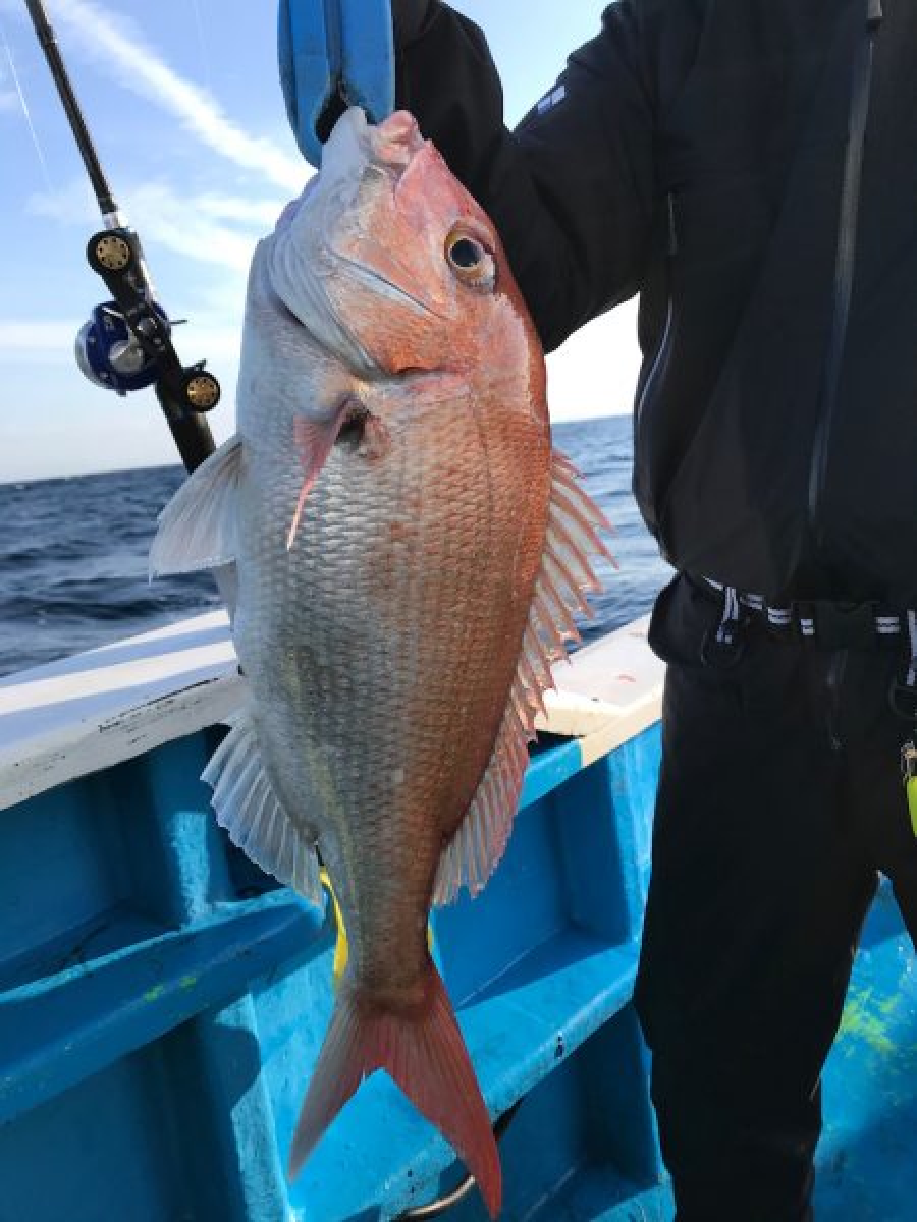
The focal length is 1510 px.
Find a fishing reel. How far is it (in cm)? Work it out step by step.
Location: (135, 332)
Edges: (92, 237), (174, 410)
Apparent span = √((174 − 92)² + (410 − 237)²) = 191 px
True span ≈ 11.0 cm
Depth = focal length × true span ÷ apparent span = 1510 × 11.0 ÷ 191 = 87.0 cm
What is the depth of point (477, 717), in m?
0.545
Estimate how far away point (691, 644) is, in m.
0.688
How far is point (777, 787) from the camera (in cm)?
66.2
